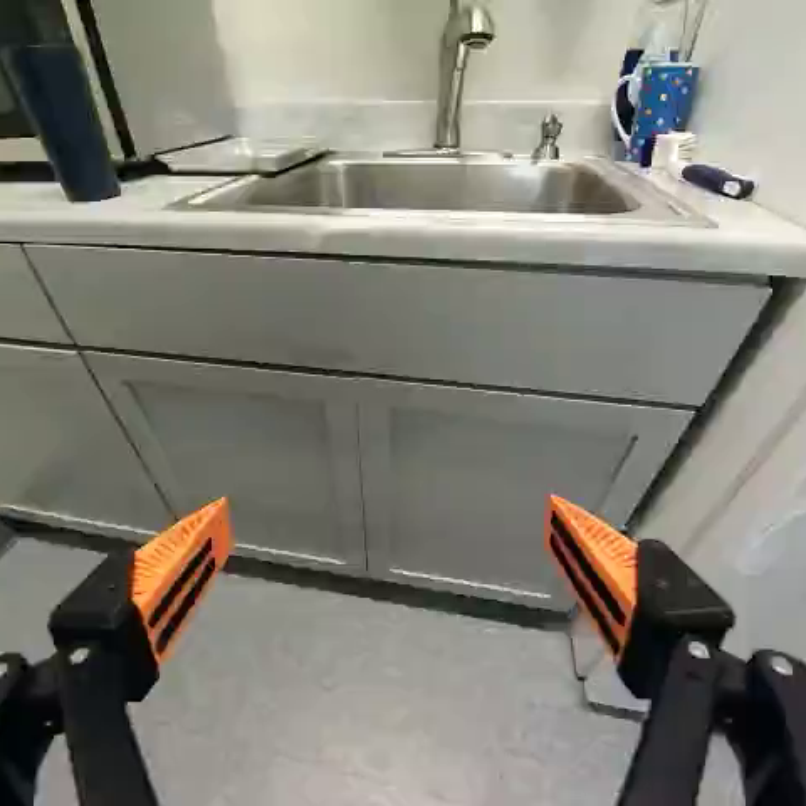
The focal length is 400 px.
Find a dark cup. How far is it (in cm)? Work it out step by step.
Pixel: (46, 74)
Edge pixels: (35, 130), (95, 110)
Span in pixels = sqrt((95 - 35)^2 + (130 - 110)^2) = 63 px
Actual span ≈ 7.7 cm
Depth = focal length * actual span / span in pixels = 400 * 7.7 / 63 = 48.9 cm
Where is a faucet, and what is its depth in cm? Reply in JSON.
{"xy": [549, 126], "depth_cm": 77.0}
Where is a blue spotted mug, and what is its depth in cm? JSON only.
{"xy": [669, 83], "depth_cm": 63.6}
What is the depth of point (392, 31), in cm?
79.3
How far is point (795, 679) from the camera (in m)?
0.10
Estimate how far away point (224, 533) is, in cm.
17.6
